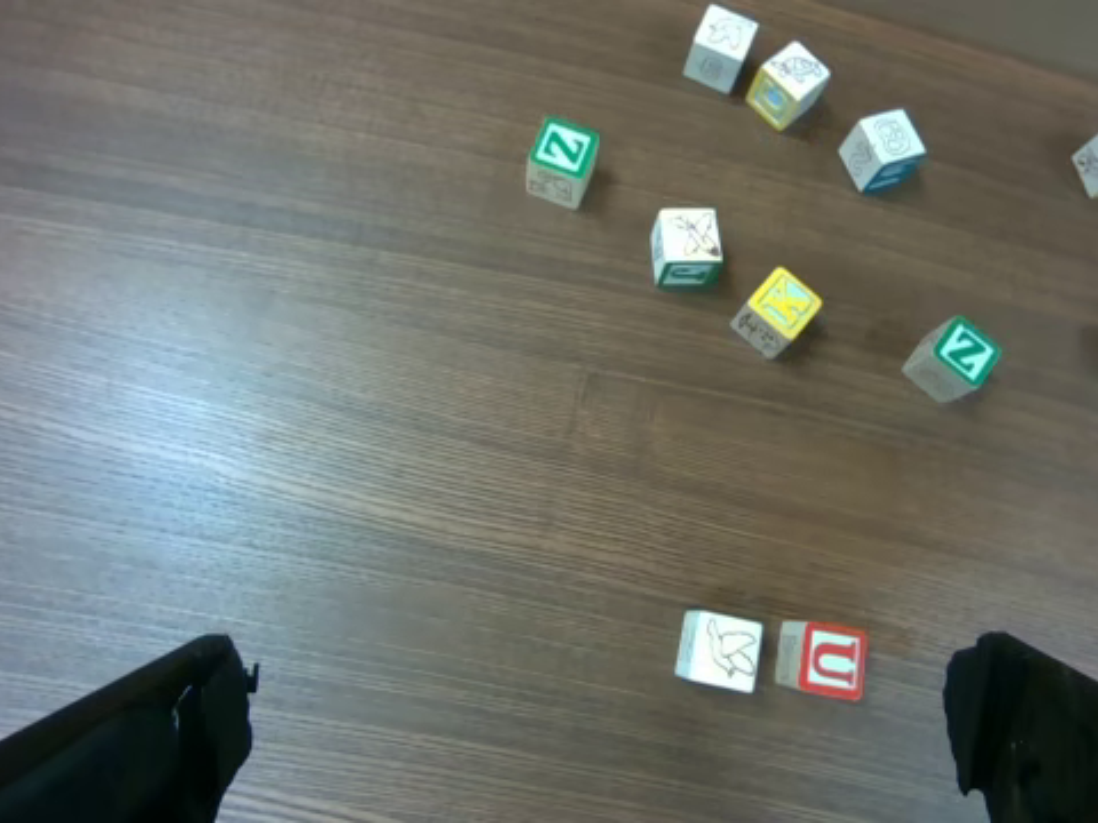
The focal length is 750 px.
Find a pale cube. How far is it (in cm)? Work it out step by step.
Pixel: (712, 46)
Opposite edges: (694, 37), (744, 59)
Apparent size = sqrt((744 - 694)^2 + (59 - 37)^2) = 55 px
True size ≈ 3.1 cm
Depth = focal length * true size / apparent size = 750 * 3.1 / 55 = 42.3 cm
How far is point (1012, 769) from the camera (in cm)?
8.7
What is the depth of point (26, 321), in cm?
35.4
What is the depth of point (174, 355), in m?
0.359
